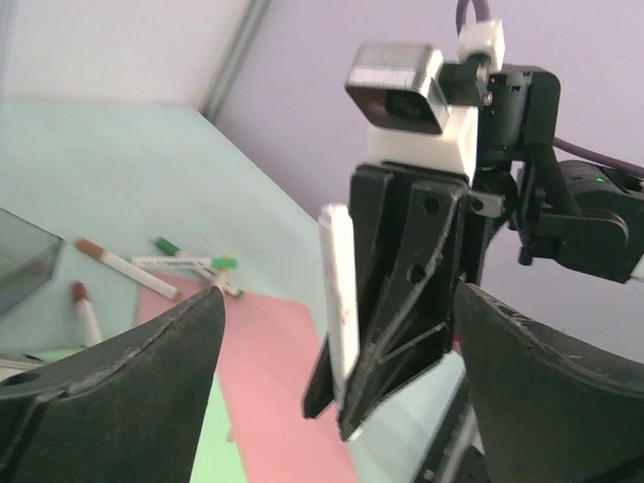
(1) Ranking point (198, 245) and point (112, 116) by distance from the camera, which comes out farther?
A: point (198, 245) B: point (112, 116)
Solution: B
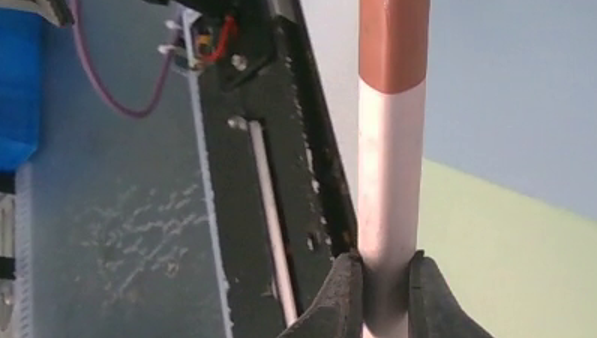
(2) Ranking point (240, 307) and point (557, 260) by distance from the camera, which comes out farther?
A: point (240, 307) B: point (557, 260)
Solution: A
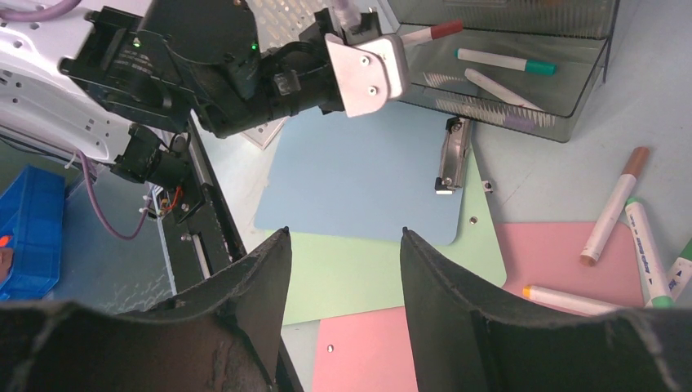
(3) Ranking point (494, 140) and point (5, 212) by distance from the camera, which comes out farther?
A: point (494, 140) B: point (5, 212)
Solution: B
